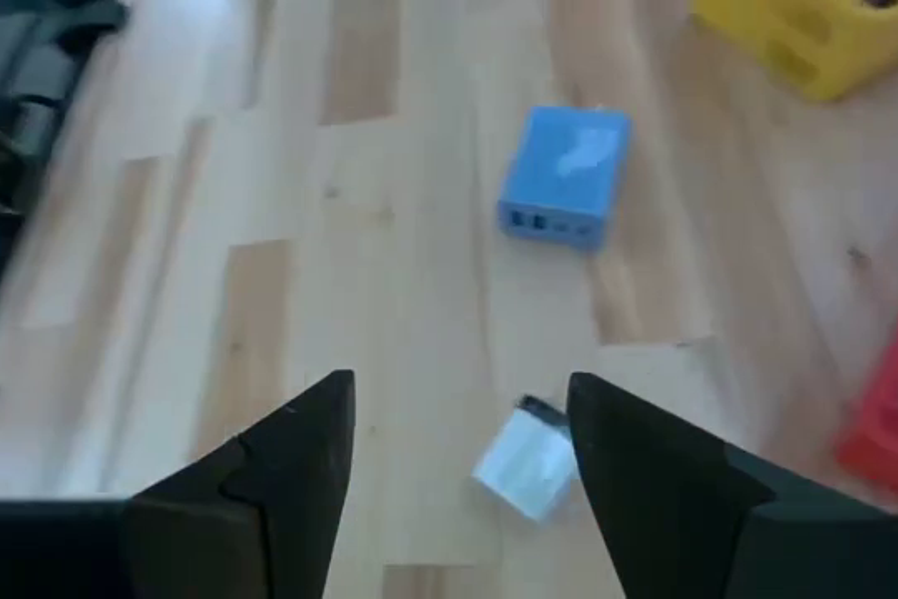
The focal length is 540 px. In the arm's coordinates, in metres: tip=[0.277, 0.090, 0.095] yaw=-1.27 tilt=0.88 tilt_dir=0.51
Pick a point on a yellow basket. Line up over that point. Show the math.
Yellow basket: at (827, 42)
Spot straight below the gripper: (500, 471)
Offset right in the image ≈ 0.144 m
Offset up in the image ≈ 0.160 m
Image right, in the arm's axes = (cos(yaw), sin(yaw)) = (cos(-1.27), sin(-1.27)) = (0.296, -0.955)
Image up, in the arm's axes = (-sin(yaw), cos(yaw)) = (0.955, 0.296)
Move = offset right * image right + offset up * image up = 0.144 * (0.296, -0.955) + 0.160 * (0.955, 0.296) = (0.195, -0.090) m
Target = tip + move = (0.277, 0.090) + (0.195, -0.090) = (0.472, 0.000) m
Length of the move = sqrt(0.195^2 + (-0.090)^2) = 0.215 m
Lined up to begin with (within 0.02 m)? 0.215 >= 0.02, so no
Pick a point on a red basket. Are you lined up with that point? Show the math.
Red basket: at (888, 450)
Spot straight below the gripper: (500, 471)
Offset right in the image ≈ 0.097 m
Offset up in the image ≈ -0.005 m (as if seen from straight overhead; perspective puts the point's pixel above the landing spot)
Image right, in the arm's axes = (cos(yaw), sin(yaw)) = (cos(-1.27), sin(-1.27)) = (0.296, -0.955)
Image up, in the arm's axes = (-sin(yaw), cos(yaw)) = (0.955, 0.296)
Move = offset right * image right + offset up * image up = 0.097 * (0.296, -0.955) + (-0.005) * (0.955, 0.296) = (0.024, -0.094) m
Target = tip + move = (0.277, 0.090) + (0.024, -0.094) = (0.301, -0.004) m
Length of the move = sqrt(0.024^2 + (-0.094)^2) = 0.097 m
Lined up (within 0.02 m)? 0.097 >= 0.02, so no
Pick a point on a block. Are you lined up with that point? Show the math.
Block: at (564, 175)
Spot straight below the gripper: (500, 471)
Offset right in the image ≈ 0.036 m
Offset up in the image ≈ 0.119 m
Image right, in the arm's axes = (cos(yaw), sin(yaw)) = (cos(-1.27), sin(-1.27)) = (0.296, -0.955)
Image up, in the arm's axes = (-sin(yaw), cos(yaw)) = (0.955, 0.296)
Move = offset right * image right + offset up * image up = 0.036 * (0.296, -0.955) + 0.119 * (0.955, 0.296) = (0.124, 0.001) m
Target = tip + move = (0.277, 0.090) + (0.124, 0.001) = (0.401, 0.091) m
Length of the move = sqrt(0.124^2 + 0.001^2) = 0.124 m
Lined up (within 0.02 m)? 0.124 >= 0.02, so no
